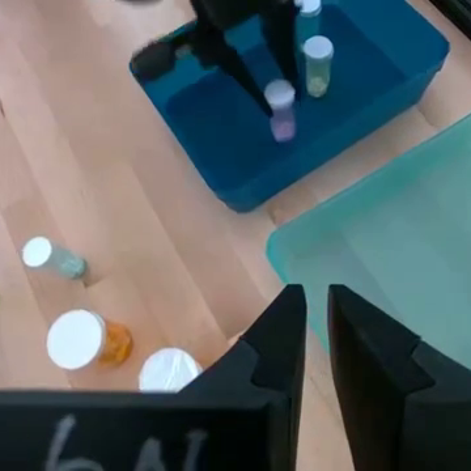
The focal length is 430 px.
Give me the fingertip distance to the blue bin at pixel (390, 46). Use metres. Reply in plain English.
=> Distance from the fingertips to the blue bin at pixel (390, 46): 0.419 m.
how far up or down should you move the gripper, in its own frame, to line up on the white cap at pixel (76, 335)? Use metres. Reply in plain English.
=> It's 0.126 m down in the gripper's frame.
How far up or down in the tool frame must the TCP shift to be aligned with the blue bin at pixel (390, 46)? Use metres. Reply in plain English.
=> The gripper should go 0.087 m up.
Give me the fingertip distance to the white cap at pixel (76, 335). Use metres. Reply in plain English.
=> Distance from the fingertips to the white cap at pixel (76, 335): 0.270 m.
